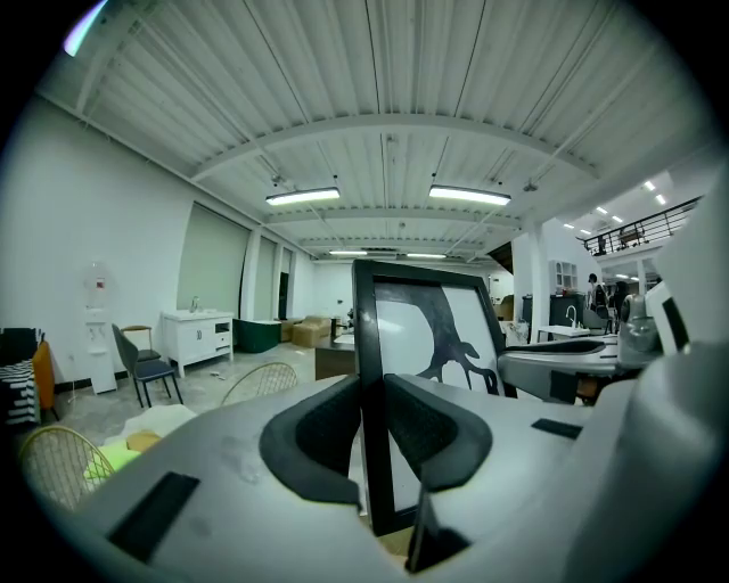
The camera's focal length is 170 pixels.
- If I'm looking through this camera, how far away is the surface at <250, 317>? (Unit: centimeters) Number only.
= 325.1
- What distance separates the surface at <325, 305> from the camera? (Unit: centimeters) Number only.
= 481.5
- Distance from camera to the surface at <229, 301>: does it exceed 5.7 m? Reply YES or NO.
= NO
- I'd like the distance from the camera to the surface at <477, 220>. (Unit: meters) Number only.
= 2.821
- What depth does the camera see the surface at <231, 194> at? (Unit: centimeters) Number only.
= 222.1
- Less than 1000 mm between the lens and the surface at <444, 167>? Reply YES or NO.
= NO
